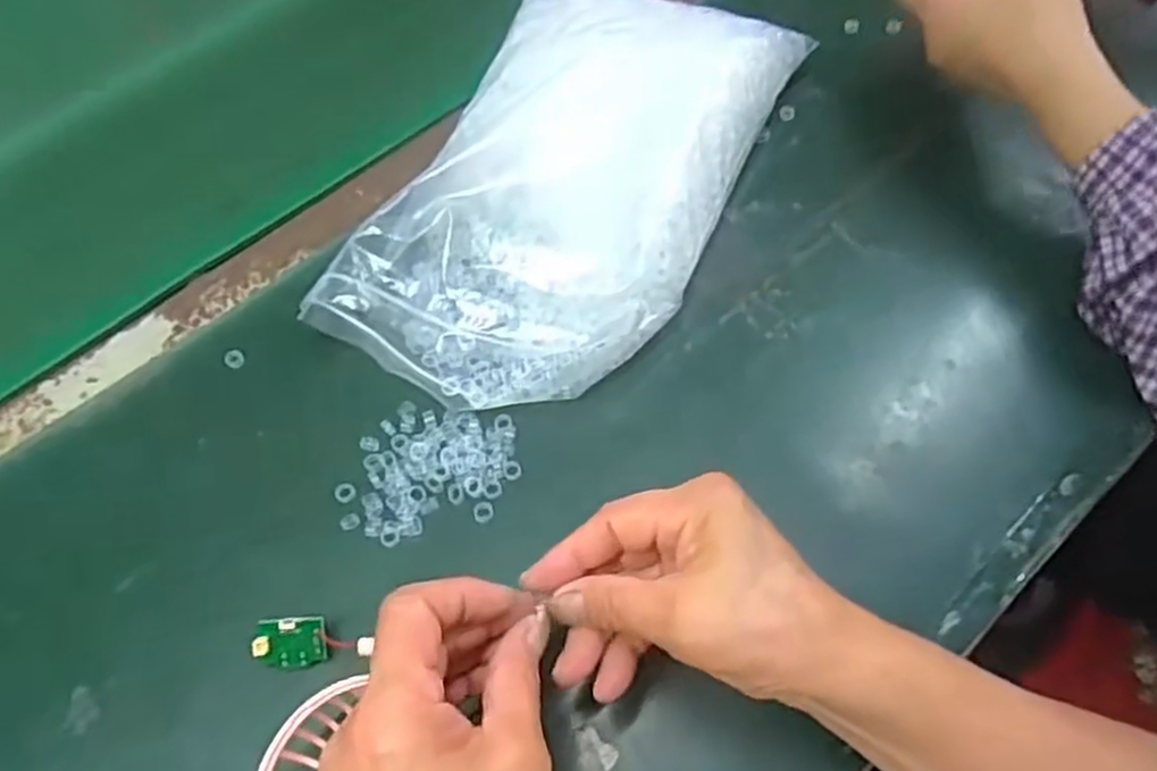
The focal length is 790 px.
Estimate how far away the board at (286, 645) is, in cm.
35.5
